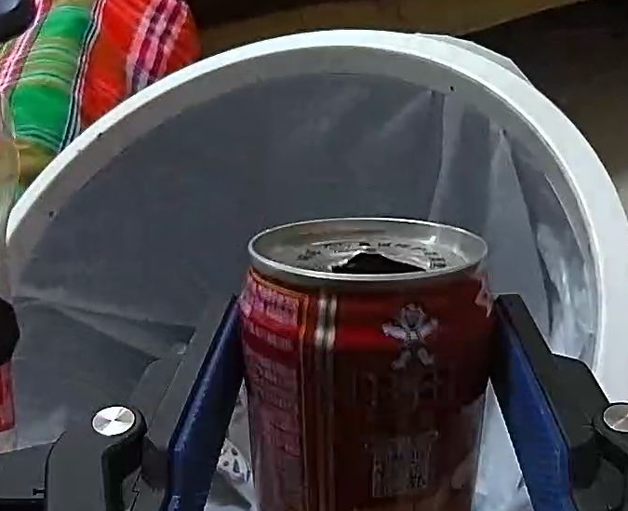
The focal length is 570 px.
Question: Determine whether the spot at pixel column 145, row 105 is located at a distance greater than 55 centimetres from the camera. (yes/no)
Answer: No.

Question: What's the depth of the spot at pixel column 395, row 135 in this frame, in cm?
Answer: 23 centimetres.

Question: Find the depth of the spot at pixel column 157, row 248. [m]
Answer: 0.27 metres.

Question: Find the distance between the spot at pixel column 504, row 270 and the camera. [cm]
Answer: 22 centimetres.

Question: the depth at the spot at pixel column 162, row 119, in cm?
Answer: 25 centimetres.

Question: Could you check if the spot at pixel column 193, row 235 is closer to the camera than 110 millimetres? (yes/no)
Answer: No.

